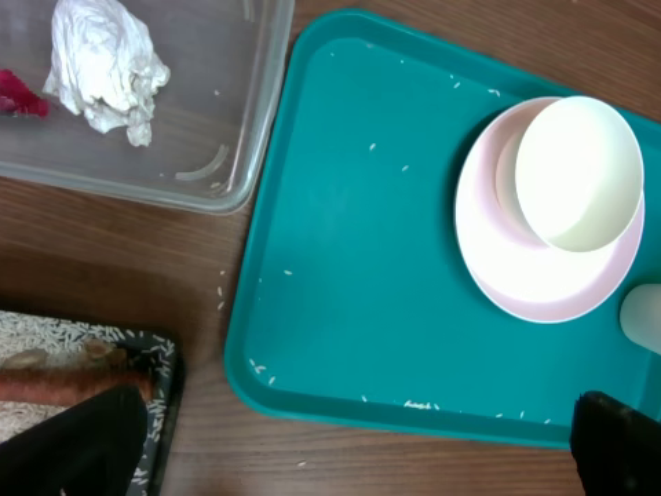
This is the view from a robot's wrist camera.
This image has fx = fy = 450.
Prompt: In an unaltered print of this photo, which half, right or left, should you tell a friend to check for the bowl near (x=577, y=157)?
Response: right

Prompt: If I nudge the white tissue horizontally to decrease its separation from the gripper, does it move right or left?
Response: right

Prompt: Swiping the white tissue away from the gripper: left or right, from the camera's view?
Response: left

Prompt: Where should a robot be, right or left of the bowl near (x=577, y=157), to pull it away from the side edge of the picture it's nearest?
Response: left

